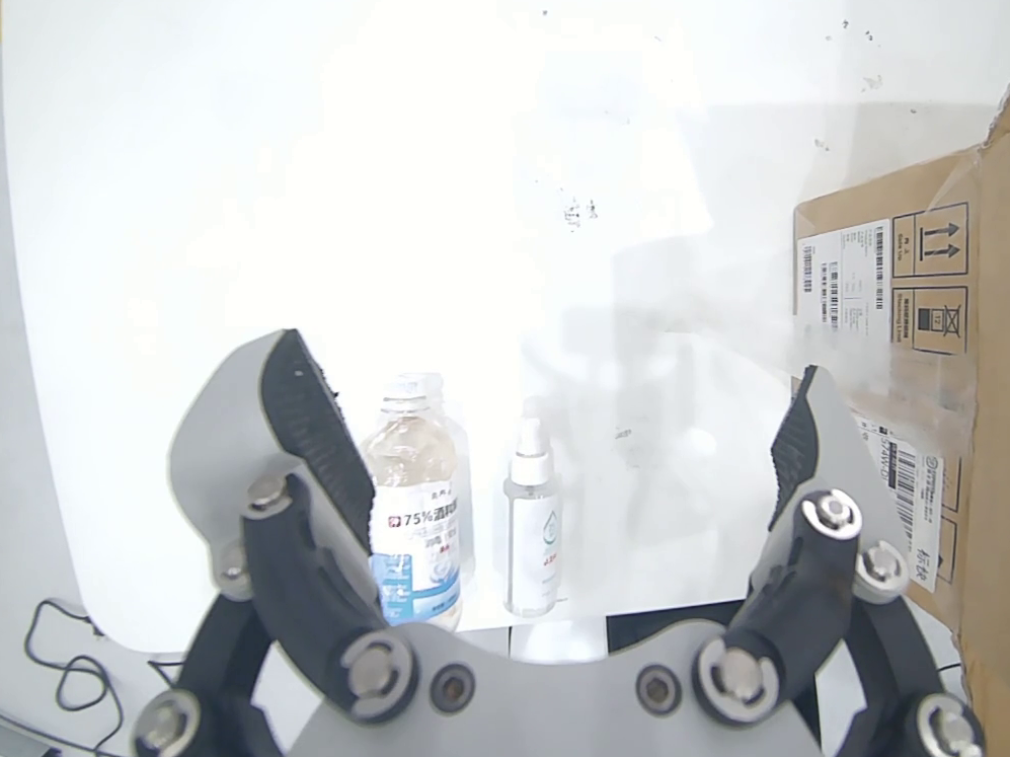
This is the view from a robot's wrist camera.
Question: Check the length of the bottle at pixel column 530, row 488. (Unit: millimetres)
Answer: It's about 142 millimeters long.

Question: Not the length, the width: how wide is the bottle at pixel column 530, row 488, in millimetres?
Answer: 37 millimeters, roughly.

